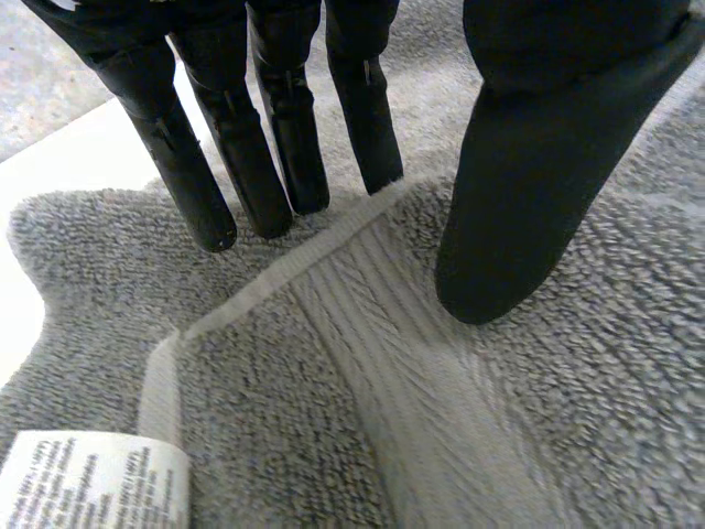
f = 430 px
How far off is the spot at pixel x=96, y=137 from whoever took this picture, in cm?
I'd say 45.1 centimeters.
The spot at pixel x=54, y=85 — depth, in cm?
Looks like 49.9 centimeters.
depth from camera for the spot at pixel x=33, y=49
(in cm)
Maybe 47.6 centimeters.
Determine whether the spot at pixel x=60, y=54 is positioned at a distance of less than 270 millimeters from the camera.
Nope.
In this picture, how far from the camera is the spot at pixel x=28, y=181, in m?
Approximately 0.419 meters.
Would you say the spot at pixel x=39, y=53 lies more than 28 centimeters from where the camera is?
Yep.
